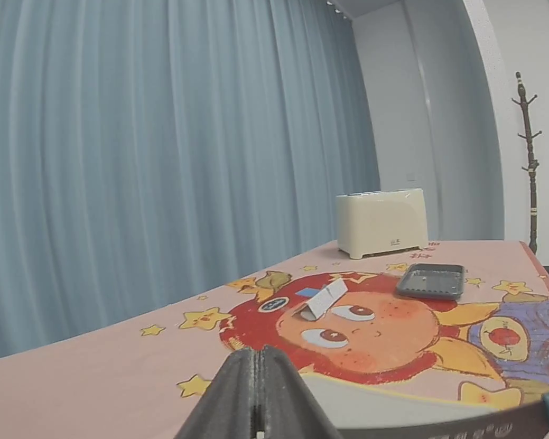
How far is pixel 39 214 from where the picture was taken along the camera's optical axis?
2.158ft

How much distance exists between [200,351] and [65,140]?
81.3cm

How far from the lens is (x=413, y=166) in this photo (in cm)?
270.0

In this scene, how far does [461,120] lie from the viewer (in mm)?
2311

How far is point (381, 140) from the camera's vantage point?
9.397 feet

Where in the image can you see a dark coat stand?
[532,190]

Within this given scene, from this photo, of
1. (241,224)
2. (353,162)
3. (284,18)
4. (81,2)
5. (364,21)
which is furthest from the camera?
(364,21)

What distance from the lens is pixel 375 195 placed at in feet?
2.216

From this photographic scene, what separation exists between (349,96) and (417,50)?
98.3 cm

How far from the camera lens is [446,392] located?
0.645 feet

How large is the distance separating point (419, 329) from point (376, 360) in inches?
3.44

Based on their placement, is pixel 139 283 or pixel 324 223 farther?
pixel 324 223

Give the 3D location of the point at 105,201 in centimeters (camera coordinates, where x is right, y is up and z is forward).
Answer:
(-56.7, 6.1, 82.5)

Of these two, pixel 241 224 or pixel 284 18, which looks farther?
pixel 284 18

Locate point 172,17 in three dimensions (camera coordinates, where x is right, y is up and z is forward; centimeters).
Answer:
(-43.5, 89.3, 98.4)

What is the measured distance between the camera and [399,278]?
50.7cm

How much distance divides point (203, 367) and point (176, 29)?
4.222 ft

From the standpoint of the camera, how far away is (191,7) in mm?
1072
